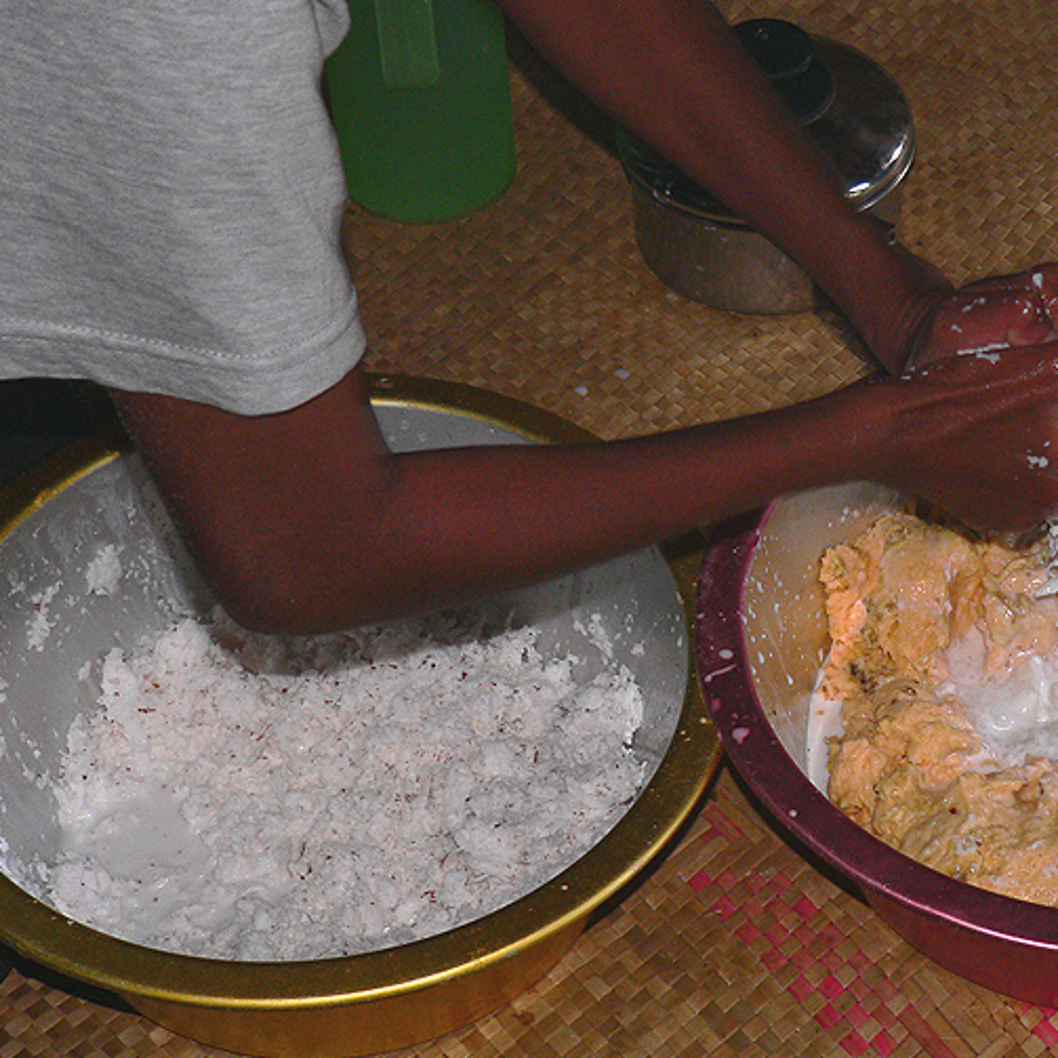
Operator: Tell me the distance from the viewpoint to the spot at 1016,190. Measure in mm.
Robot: approximately 1440 mm
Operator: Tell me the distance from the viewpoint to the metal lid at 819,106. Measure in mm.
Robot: approximately 1269 mm
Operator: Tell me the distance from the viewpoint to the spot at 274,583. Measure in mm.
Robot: approximately 933 mm
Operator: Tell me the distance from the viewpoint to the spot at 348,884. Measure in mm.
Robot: approximately 1099 mm
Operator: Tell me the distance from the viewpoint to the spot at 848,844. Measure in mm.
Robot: approximately 1013 mm
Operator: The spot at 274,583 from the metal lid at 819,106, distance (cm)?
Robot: approximately 47.3 cm
